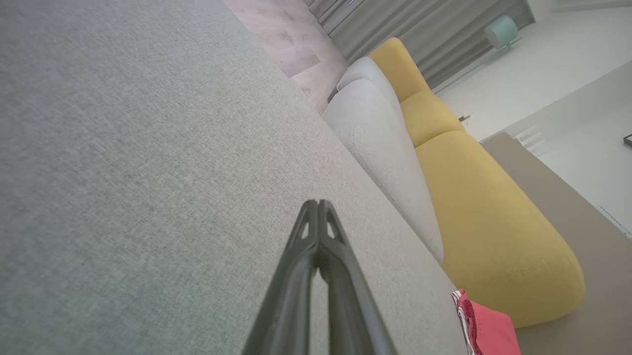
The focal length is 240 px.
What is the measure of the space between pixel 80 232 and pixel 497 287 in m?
0.941

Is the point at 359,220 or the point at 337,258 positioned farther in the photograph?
the point at 359,220

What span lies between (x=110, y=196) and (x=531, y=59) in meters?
3.098

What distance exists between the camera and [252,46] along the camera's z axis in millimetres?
338

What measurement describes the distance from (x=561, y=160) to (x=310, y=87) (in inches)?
65.73

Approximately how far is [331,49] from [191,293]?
319.0 cm

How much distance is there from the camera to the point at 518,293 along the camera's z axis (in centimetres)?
70.0

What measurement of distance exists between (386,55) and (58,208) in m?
2.796

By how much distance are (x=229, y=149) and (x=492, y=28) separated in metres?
3.384

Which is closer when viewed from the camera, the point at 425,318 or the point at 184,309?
the point at 184,309

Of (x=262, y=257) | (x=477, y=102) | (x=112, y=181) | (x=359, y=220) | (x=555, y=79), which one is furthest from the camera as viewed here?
(x=477, y=102)

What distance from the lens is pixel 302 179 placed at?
0.248 meters

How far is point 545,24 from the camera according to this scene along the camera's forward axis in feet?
8.007

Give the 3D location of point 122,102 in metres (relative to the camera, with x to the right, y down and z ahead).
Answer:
(-0.119, -0.053, 0.144)

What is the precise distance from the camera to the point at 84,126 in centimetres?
12.3

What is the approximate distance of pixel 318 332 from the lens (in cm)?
17.5

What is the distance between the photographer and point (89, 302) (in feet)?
0.319

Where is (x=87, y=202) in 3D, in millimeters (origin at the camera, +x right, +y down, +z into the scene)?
(-109, 7, 110)

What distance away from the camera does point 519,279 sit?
26.93 inches

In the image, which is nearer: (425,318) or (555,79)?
(425,318)

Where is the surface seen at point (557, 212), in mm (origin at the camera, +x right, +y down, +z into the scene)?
(1047, 107, 1002)

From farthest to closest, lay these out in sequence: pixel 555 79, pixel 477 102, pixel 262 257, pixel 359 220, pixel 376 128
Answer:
pixel 477 102, pixel 555 79, pixel 376 128, pixel 359 220, pixel 262 257

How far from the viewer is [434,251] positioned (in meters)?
0.751
